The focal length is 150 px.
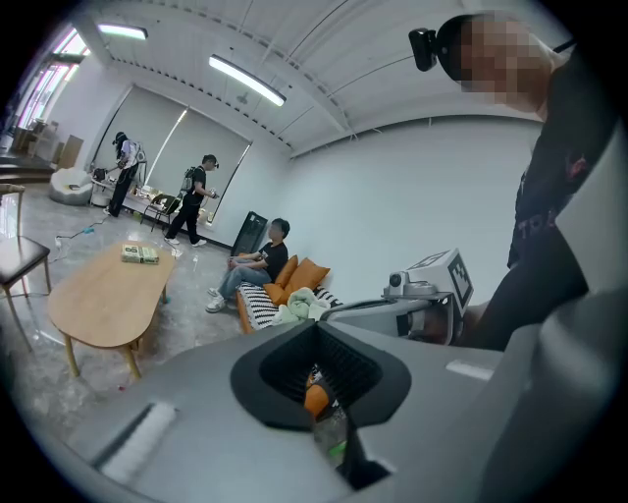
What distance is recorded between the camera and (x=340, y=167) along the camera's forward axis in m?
1.986

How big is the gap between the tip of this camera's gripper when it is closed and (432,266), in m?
0.139

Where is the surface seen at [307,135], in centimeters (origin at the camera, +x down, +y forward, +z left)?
(-231.5, 260.9, 12.3)

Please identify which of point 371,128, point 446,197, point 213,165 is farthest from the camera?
point 213,165

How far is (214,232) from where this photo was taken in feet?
9.798

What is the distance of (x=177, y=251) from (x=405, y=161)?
3315mm

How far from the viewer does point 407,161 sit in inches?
48.18

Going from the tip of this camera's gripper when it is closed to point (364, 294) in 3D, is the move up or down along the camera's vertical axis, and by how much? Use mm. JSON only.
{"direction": "down", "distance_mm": 340}

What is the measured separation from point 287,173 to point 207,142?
205.7 cm

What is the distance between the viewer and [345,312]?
125 mm

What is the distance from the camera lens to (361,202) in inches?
59.77

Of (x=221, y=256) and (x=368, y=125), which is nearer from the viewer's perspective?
(x=368, y=125)

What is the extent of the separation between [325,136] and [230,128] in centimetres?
223.1

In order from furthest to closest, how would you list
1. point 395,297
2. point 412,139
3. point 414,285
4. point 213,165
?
point 213,165
point 412,139
point 395,297
point 414,285

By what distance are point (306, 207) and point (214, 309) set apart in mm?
1841

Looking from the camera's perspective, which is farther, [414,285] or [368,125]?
[368,125]

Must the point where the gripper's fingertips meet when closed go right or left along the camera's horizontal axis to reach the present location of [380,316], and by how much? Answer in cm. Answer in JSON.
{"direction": "right", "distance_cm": 5.2}

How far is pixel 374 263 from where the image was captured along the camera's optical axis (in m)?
1.207

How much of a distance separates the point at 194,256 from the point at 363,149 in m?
3.065

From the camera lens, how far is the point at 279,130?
2.795 metres

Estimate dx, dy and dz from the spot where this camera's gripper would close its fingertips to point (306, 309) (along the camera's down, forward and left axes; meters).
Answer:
(0.418, 0.953, 0.060)

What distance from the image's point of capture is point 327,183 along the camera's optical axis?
6.860 feet

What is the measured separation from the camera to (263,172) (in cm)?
324.1

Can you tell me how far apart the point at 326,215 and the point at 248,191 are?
7.564 ft

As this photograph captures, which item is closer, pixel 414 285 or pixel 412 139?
pixel 414 285

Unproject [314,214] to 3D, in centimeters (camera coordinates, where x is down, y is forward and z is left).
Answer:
(-46.8, 206.7, -1.3)

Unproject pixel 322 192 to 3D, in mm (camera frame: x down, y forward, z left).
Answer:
(-822, 2104, -129)
